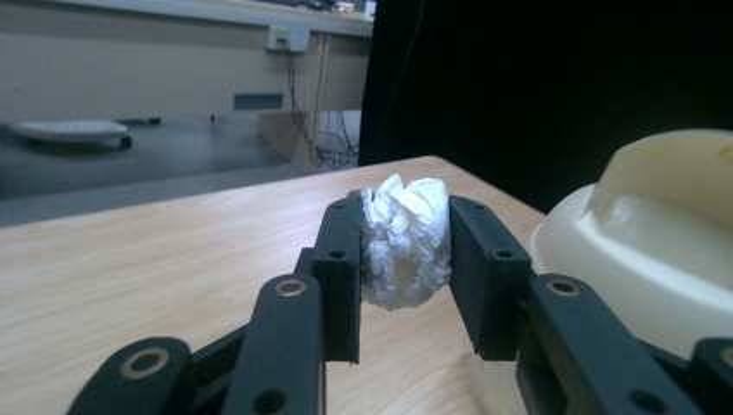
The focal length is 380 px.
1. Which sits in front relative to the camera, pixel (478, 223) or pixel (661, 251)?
Pixel (478, 223)
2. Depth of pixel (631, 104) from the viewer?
Roughly 1064mm
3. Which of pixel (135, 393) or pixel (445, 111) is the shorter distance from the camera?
Pixel (135, 393)
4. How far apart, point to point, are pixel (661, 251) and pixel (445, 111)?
Roughly 1515mm
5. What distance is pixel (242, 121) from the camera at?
Roughly 2279mm
